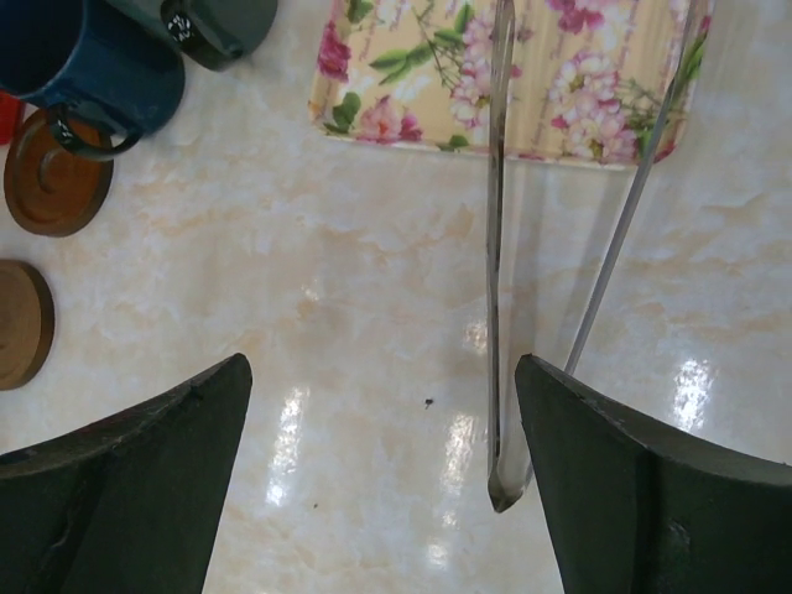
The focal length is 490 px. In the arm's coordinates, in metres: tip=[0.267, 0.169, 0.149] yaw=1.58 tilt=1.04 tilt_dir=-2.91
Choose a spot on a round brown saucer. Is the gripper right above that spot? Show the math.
Round brown saucer: at (26, 297)
Spot straight below the gripper: (468, 366)
Offset right in the image ≈ -0.356 m
Offset up in the image ≈ 0.051 m
Image right, in the arm's axes = (cos(yaw), sin(yaw)) = (cos(1.58), sin(1.58)) = (-0.009, 1.000)
Image up, in the arm's axes = (-sin(yaw), cos(yaw)) = (-1.000, -0.009)
Move = offset right × image right + offset up × image up = -0.356 × (-0.009, 1.000) + 0.051 × (-1.000, -0.009) = (-0.048, -0.356) m
Target = tip + move = (0.267, 0.169) + (-0.048, -0.356) = (0.219, -0.187) m
Length of the move = √((-0.048)² + (-0.356)²) = 0.359 m
Lined up (within 0.02 m)? 0.359 ≥ 0.02, so no
